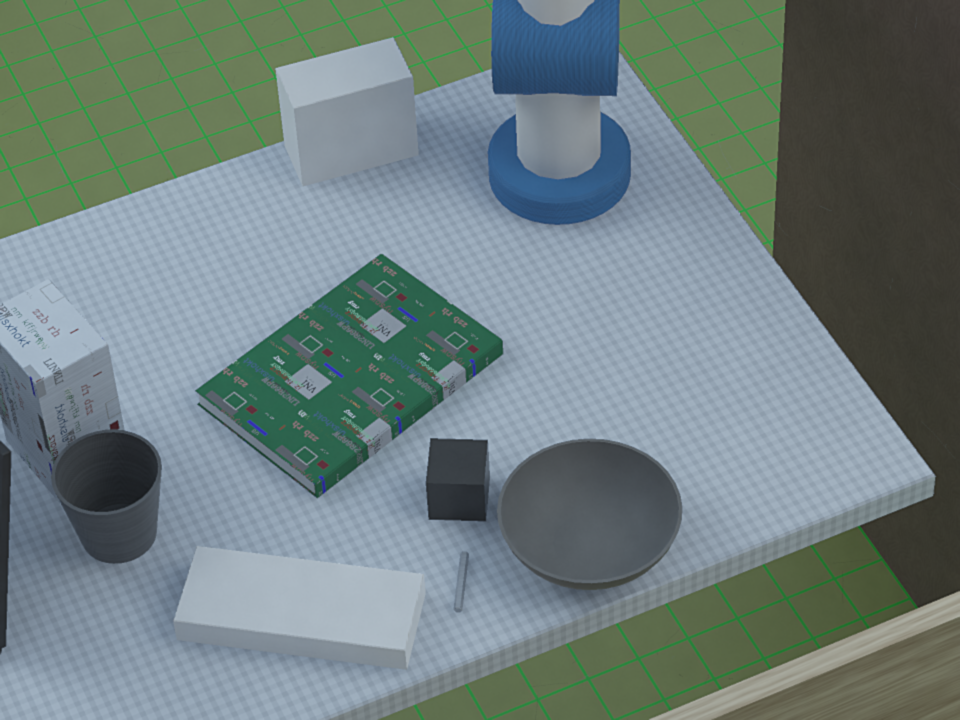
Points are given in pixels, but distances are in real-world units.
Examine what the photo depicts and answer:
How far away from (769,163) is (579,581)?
137.6cm

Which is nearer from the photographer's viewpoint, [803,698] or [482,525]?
[803,698]

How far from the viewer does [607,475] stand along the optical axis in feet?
8.26

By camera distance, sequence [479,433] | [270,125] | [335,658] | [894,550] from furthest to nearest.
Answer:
[270,125] → [894,550] → [479,433] → [335,658]

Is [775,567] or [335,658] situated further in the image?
[775,567]

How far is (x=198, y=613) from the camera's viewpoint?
2430 mm

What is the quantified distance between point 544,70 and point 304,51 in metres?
1.28

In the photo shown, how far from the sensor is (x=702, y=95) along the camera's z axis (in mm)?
3779

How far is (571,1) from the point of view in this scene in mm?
2594

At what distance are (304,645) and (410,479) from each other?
7.82 inches

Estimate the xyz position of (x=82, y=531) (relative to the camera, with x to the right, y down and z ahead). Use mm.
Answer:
(-322, 139, 2467)

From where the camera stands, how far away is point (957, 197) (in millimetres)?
2797

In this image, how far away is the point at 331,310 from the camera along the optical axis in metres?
2.65

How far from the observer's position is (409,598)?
2.43 metres

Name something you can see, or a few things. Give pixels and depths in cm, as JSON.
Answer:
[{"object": "cube", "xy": [458, 479], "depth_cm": 248.4}]

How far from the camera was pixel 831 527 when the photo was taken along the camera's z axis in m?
2.52

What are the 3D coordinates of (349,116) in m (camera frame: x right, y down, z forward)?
(-0.117, -0.219, 2.738)

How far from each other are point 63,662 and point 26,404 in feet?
0.70
